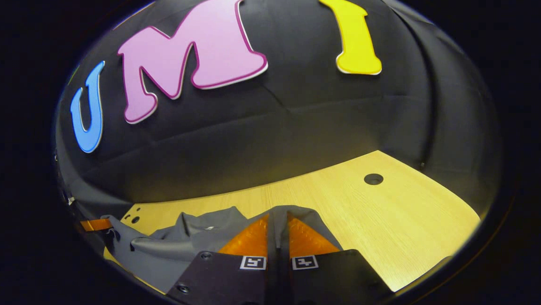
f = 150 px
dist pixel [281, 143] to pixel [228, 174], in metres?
0.166 metres.
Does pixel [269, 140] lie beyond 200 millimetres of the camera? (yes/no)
Yes.
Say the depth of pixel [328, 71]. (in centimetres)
26.3 centimetres.
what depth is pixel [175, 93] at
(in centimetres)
23.6 centimetres.
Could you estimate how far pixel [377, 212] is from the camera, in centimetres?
22.0 centimetres.
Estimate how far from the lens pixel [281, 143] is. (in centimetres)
35.3 centimetres.
